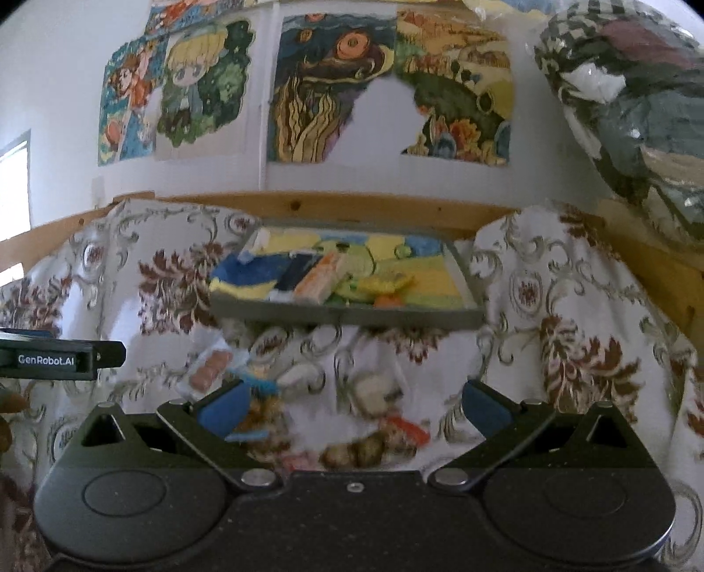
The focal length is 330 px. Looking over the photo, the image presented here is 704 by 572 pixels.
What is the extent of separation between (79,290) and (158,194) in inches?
17.20

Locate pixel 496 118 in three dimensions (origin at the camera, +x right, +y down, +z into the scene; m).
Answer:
(0.308, -0.405, 0.590)

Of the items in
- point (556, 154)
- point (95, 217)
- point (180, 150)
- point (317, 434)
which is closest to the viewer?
point (317, 434)

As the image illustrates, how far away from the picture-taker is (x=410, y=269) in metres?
0.540

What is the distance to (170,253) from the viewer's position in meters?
0.472

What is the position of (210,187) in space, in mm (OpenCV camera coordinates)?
(-345, -277, 695)

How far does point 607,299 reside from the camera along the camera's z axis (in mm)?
337

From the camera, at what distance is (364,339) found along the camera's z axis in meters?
0.404

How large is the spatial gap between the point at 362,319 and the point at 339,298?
0.218 ft

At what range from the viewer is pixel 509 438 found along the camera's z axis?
6.7 centimetres

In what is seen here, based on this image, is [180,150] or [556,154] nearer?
[556,154]

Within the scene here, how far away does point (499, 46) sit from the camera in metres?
0.518

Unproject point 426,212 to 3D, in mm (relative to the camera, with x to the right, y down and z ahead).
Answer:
(138, -179, 618)

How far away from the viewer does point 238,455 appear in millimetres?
63

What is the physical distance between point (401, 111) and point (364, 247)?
12.53 inches

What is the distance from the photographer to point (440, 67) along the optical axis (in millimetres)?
556

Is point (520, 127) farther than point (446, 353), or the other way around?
point (520, 127)

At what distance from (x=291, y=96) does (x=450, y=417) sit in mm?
684

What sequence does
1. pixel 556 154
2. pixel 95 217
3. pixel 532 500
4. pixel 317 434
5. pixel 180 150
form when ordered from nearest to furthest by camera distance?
pixel 532 500
pixel 317 434
pixel 95 217
pixel 556 154
pixel 180 150

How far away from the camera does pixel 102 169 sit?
2.246 ft

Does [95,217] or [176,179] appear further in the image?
[176,179]

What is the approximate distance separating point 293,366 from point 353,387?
71mm

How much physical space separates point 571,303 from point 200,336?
0.496m
